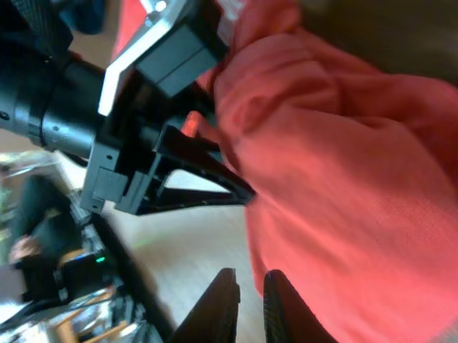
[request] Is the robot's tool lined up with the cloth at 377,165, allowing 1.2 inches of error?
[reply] Nope.
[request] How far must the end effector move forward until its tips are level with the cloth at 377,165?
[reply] That'd be 6.2 centimetres.
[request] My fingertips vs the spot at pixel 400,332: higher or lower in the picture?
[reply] The fingertips are higher in the picture.
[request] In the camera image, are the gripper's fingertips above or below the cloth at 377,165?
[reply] In the camera image, the gripper's fingertips are below the cloth at 377,165.
